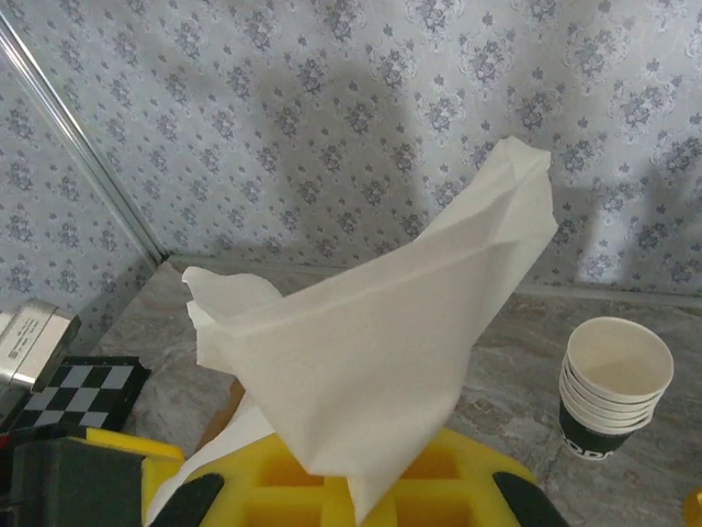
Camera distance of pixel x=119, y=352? Roughly 77.9cm.
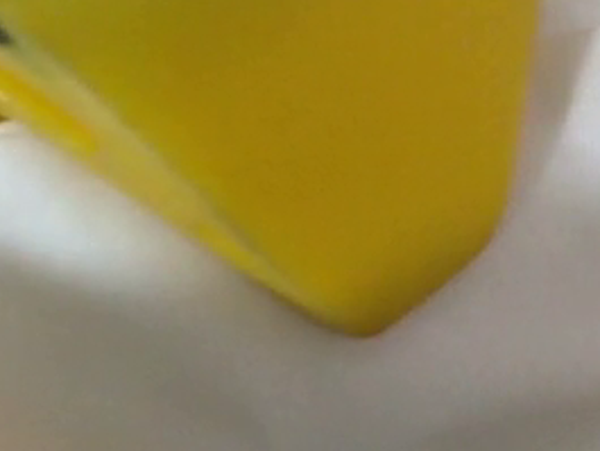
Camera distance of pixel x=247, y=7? Roughly 4.1cm.
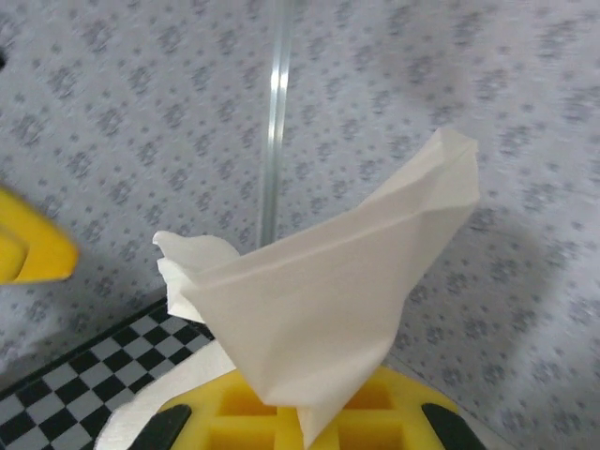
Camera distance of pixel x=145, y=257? Roughly 77.5cm.
